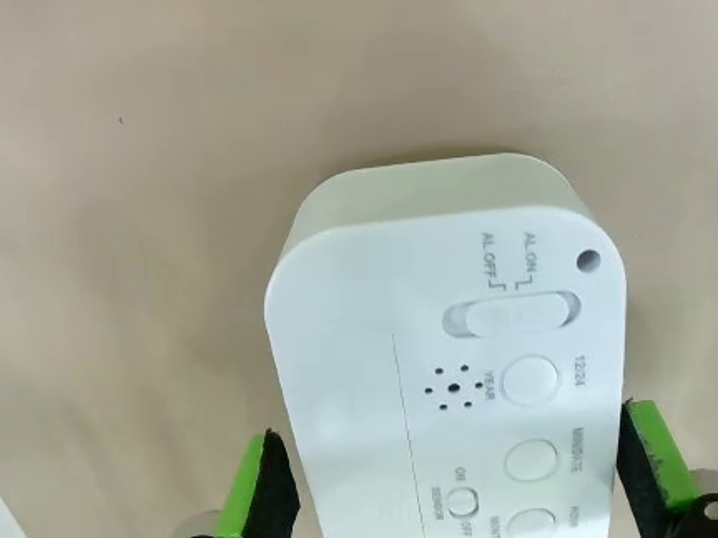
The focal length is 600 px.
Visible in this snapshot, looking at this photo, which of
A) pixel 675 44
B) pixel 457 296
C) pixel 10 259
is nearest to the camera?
pixel 457 296

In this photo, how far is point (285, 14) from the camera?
0.445 ft

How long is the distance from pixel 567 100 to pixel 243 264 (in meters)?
0.095

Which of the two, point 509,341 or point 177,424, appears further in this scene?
point 177,424

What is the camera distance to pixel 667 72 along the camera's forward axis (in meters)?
0.133

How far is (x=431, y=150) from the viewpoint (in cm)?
14.6

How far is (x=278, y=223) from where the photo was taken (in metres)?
0.156

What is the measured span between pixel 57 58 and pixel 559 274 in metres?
0.137

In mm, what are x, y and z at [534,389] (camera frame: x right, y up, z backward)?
(35, -24, -115)

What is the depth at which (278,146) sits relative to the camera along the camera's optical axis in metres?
0.148

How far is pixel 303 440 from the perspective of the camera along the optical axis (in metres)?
0.124

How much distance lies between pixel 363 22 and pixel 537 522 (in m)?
0.126

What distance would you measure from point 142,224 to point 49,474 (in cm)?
11.4

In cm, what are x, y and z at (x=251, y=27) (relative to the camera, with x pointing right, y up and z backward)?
(-2.7, 5.9, -13.8)

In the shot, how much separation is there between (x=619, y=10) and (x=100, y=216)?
147 mm

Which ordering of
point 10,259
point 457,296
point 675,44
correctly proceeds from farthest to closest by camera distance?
point 10,259 → point 675,44 → point 457,296

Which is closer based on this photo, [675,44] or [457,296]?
[457,296]

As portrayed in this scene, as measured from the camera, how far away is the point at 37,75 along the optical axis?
0.144m

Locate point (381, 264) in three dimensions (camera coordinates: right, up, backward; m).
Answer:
(0.004, 0.001, -0.107)

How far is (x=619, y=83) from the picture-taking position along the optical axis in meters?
0.136

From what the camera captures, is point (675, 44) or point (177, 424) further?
point (177, 424)

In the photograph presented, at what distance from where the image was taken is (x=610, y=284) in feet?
0.347

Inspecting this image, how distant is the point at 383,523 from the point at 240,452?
0.229 ft
